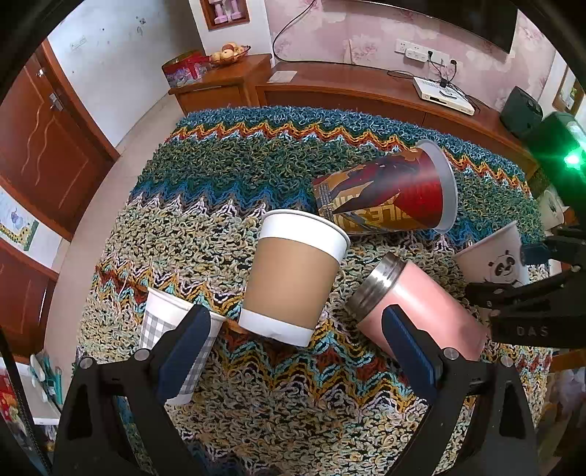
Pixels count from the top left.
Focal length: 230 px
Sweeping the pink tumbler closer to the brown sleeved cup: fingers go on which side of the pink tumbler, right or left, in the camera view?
Right.
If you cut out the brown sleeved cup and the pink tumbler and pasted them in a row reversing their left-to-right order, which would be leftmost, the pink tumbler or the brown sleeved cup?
The pink tumbler.
